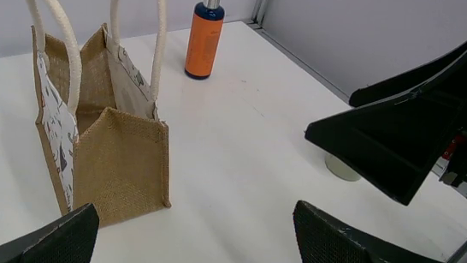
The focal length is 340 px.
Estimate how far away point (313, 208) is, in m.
0.132
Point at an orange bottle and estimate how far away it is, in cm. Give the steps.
Pixel: (208, 18)
Edges: (190, 32), (218, 37)
Span in the image = sqrt((218 - 190)^2 + (37 - 32)^2) = 28 px
Physical span: about 5.2 cm
Distance = focal length * physical span / span in the image = 340 * 5.2 / 28 = 63.1 cm
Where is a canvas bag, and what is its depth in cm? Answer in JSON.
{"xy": [103, 137], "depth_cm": 37.1}
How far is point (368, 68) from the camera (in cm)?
75.8
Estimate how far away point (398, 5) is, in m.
0.669
